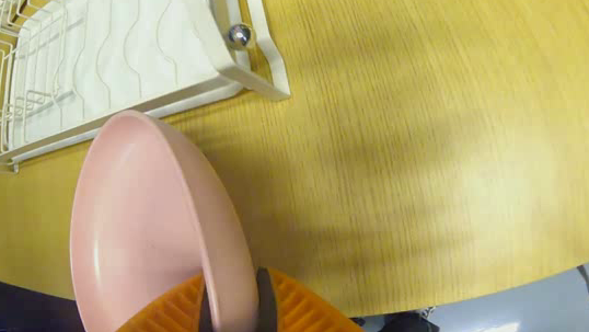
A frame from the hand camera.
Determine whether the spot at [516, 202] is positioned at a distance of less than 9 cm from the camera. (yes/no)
no
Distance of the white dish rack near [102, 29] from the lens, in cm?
32.6 cm
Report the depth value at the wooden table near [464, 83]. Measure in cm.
21.5 cm
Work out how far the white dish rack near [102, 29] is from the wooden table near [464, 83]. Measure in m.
0.361 m
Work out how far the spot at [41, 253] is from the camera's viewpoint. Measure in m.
0.355 m
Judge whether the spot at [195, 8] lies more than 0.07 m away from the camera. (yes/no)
yes
